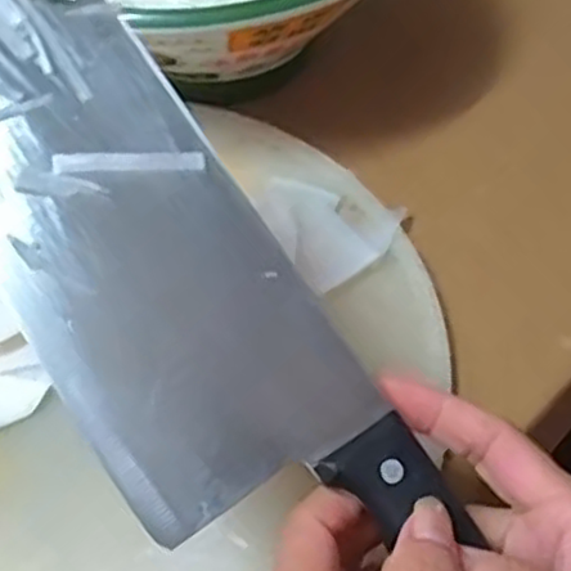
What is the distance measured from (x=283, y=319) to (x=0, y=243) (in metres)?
0.087

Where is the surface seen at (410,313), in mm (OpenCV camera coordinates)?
(55, 12, 371)

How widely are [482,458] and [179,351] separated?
3.95 inches

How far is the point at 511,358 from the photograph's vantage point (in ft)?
1.204

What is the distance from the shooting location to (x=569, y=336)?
0.366m

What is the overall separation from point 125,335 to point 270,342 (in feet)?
0.144

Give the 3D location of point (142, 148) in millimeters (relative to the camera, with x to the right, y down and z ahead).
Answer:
(-45, -42, 276)

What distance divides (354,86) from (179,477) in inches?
15.12

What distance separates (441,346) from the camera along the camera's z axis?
357 mm

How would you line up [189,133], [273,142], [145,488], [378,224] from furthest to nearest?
[273,142], [378,224], [189,133], [145,488]

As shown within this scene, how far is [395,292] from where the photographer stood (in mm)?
380

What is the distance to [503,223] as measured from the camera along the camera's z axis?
421mm

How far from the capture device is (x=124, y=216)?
26.7 cm

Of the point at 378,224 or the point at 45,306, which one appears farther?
the point at 378,224

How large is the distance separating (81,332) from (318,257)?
0.152 metres

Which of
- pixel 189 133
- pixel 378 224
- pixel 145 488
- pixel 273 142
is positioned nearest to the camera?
pixel 145 488

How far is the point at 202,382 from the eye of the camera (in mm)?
258

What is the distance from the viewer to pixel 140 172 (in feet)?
0.891

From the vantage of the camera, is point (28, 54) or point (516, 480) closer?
point (516, 480)

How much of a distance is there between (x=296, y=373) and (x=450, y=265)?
15.9 cm

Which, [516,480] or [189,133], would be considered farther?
[189,133]

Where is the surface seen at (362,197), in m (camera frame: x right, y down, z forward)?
(0.038, -0.043, 0.421)

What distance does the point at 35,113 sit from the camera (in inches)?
10.83
